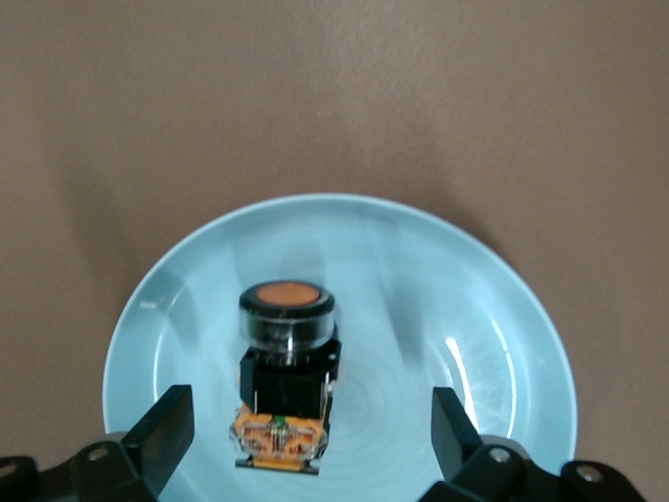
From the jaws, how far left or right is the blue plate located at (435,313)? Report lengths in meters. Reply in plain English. The left/right gap between the gripper fingers and the blue plate located at (435,313) measures 0.05 meters to the right.
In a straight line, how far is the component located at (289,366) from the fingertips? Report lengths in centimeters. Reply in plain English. The component located at (289,366) lies roughly 3 centimeters from the fingertips.
